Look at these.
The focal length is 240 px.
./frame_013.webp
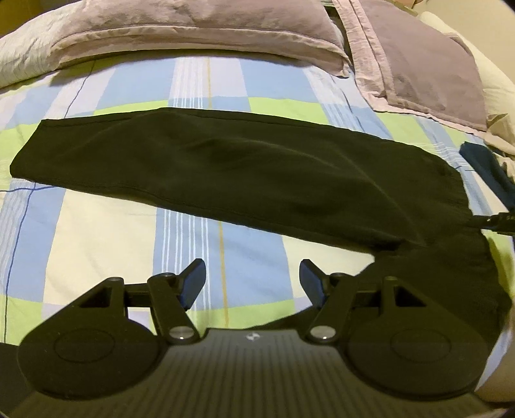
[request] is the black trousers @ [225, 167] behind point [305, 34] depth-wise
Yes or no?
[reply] No
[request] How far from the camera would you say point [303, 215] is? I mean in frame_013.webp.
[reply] The depth is 0.279 meters.
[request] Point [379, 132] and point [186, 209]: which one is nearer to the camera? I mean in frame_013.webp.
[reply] Point [186, 209] is the nearer one.
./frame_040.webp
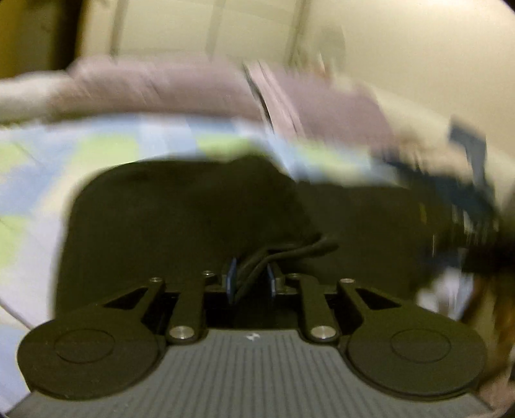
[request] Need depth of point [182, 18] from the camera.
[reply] Roughly 1.523 meters from the viewpoint.
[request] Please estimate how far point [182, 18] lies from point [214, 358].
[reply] Estimated: 2.319 meters.
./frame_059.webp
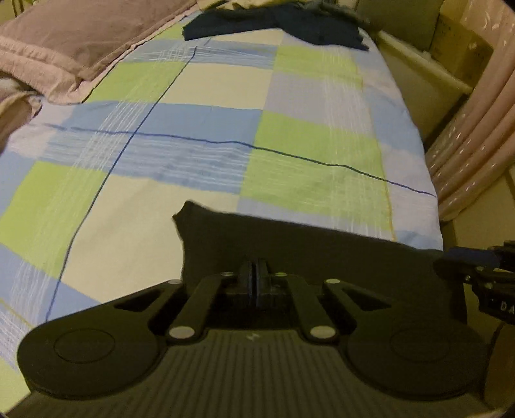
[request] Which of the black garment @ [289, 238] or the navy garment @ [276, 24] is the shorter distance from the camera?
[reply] The black garment is closest.
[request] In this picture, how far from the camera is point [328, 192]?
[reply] Looks like 0.239 meters.
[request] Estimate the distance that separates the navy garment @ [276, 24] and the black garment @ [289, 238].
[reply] I'd say 0.599 meters.
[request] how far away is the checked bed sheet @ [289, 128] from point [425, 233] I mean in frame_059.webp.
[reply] About 0.205 meters, straight-line.
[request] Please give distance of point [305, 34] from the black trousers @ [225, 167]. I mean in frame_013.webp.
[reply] 0.397 meters or so.
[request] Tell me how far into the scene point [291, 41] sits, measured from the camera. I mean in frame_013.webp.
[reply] Close to 0.441 meters.
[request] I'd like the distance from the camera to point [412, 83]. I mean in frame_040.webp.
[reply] About 1.197 meters.
